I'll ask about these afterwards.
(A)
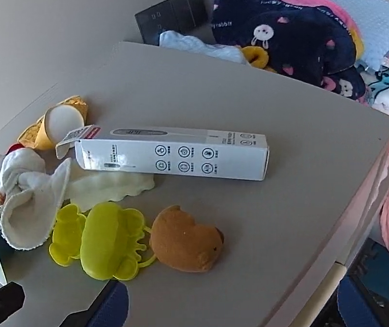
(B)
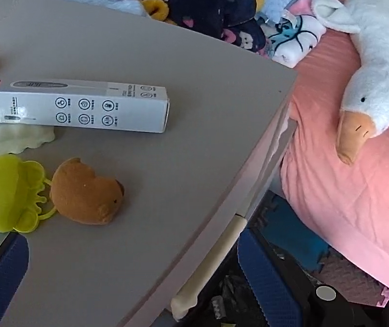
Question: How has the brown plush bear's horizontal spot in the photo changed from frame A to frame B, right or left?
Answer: Left.

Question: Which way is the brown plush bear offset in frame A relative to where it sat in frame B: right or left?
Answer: Right.

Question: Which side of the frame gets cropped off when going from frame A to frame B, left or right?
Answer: Left.

